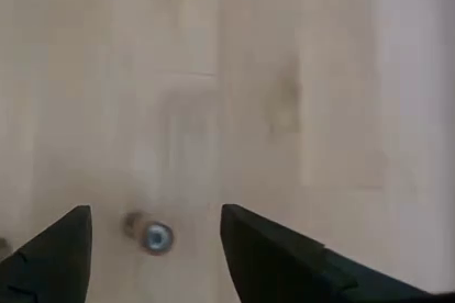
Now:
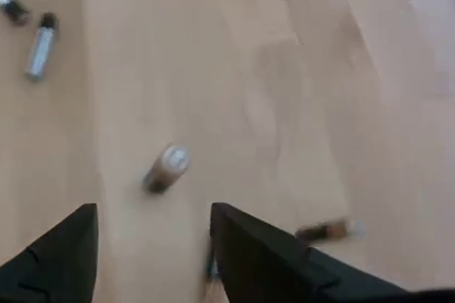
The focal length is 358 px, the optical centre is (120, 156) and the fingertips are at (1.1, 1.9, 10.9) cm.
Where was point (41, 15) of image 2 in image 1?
out of view
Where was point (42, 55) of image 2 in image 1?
out of view
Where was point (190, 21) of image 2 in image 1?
[89, 40]
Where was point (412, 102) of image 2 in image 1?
[332, 189]
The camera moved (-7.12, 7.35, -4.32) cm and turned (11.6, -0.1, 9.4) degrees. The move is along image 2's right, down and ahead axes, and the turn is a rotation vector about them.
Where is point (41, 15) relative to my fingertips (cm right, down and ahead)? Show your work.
Same point in image 1: out of view, so can't triangulate
Depth by eye ≈ 23.0 cm
Right of the camera = (x − centre x) × depth / focal length = (41 − 120) × 23.0 / 358 = -5.1 cm
Down from the camera = (y − centre y) × depth / focal length = (15 − 156) × 23.0 / 358 = -9.1 cm
From the fingertips = (right, down, depth) − fingertips = (-5.1, -9.1, 23.0) − (1.1, 1.9, 10.9) = (-6.2, -11.0, 12.1) cm
Between the fingers? no
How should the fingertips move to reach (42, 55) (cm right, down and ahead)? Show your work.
Same point in image 1: out of view, so can't triangulate
Depth by eye ≈ 21.5 cm
Right of the camera = (x − centre x) × depth / focal length = (42 − 120) × 21.5 / 358 = -4.7 cm
Down from the camera = (y − centre y) × depth / focal length = (55 − 156) × 21.5 / 358 = -6.1 cm
From the fingertips = (right, down, depth) − fingertips = (-4.7, -6.1, 21.5) − (1.1, 1.9, 10.9) = (-5.8, -8.0, 10.6) cm
Between the fingers? no
